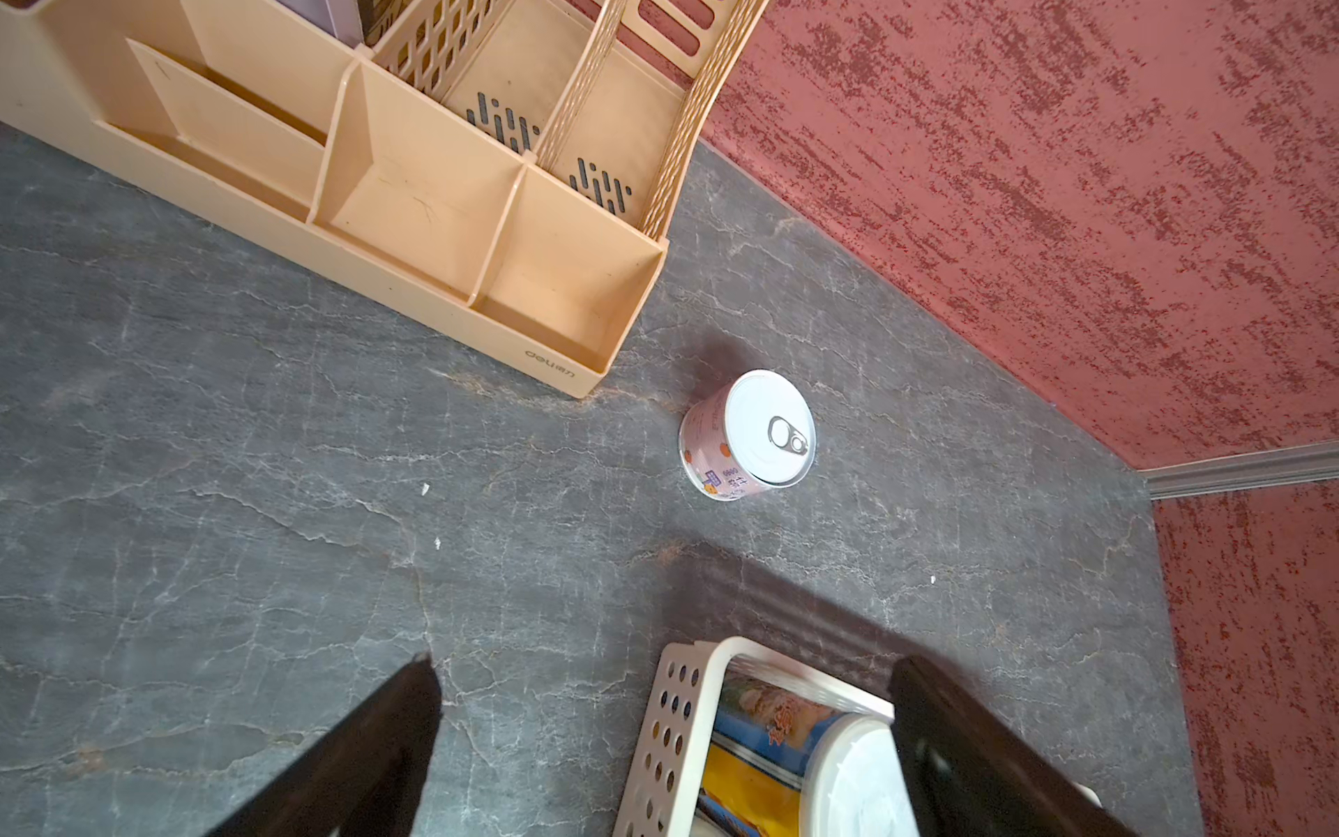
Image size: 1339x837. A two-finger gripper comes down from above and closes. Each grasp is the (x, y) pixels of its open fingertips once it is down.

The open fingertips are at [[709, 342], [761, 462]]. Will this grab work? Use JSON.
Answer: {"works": false, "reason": "finger_hits_object"}

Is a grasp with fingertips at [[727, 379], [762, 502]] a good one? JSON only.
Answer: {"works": true}

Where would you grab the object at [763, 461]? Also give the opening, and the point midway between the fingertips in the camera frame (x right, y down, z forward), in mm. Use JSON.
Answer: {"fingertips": [[720, 377], [769, 502]], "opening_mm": 90, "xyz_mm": [58, 16, 337]}

